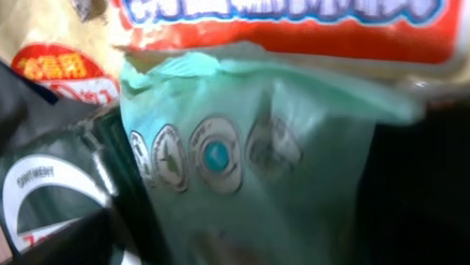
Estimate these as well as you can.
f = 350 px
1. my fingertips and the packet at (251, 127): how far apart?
The packet at (251, 127) is 4.3 centimetres away.
